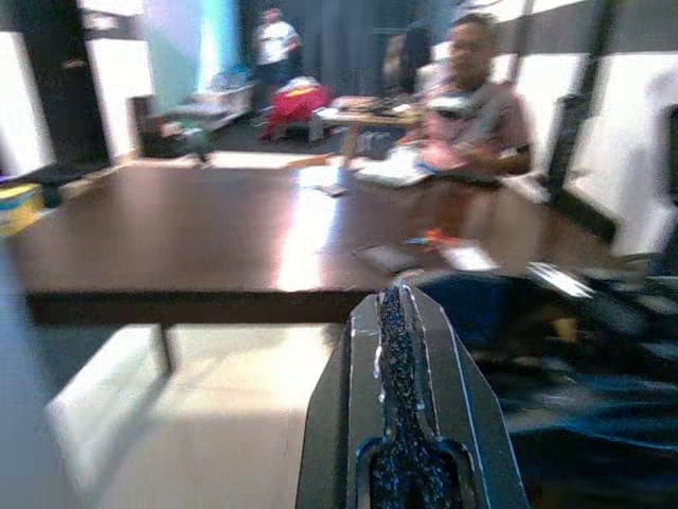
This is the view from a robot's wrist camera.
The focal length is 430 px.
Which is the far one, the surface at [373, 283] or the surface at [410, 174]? the surface at [410, 174]
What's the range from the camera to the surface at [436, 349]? roughly 8.1cm
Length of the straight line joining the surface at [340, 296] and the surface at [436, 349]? roughly 47.0cm
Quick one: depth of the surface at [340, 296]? roughly 54.9cm
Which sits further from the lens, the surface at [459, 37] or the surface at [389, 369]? the surface at [459, 37]
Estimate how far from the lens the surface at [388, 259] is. roughly 64.5cm
